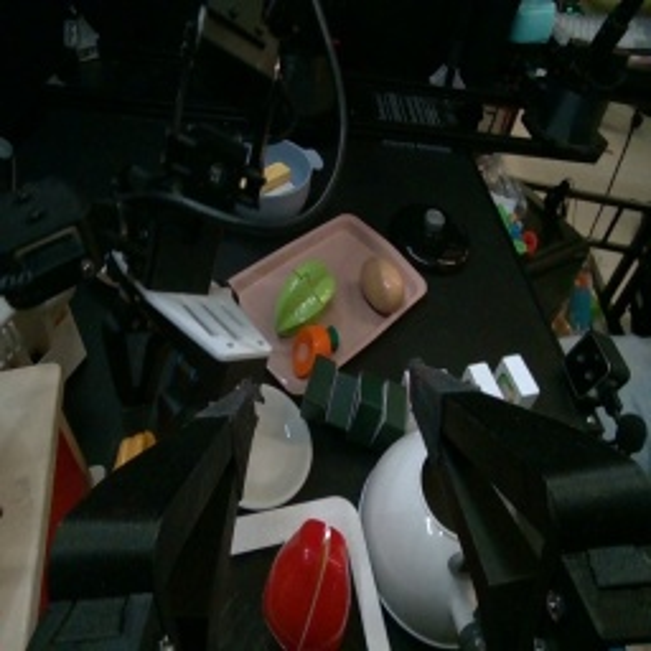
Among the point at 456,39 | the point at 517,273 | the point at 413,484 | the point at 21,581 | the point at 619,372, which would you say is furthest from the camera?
the point at 456,39

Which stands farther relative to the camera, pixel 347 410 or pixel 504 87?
pixel 504 87

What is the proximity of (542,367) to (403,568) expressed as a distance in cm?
24.1

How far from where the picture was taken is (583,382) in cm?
36.3

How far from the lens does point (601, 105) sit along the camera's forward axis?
58.3 cm

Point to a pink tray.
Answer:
(255, 270)

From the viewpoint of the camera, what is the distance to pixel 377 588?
10.11 inches

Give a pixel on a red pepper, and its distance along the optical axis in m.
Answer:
(306, 581), 0.190 m

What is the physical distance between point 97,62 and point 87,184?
0.900ft

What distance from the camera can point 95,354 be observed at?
350 millimetres

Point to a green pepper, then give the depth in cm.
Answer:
(311, 296), 37.3 cm

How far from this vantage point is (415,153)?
1.923 ft

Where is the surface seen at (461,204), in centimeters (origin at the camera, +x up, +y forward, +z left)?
(12.4, 53.0, -17.9)

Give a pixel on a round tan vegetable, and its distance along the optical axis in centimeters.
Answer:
(385, 286), 39.5 centimeters

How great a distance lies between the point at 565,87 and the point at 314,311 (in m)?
0.494

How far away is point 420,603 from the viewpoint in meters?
0.237

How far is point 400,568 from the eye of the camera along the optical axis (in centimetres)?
24.4

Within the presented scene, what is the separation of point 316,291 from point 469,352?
159 mm

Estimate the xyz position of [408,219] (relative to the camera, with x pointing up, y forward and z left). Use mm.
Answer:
(99, 483, -98)

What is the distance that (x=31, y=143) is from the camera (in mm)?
513

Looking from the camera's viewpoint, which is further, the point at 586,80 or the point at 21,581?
the point at 586,80
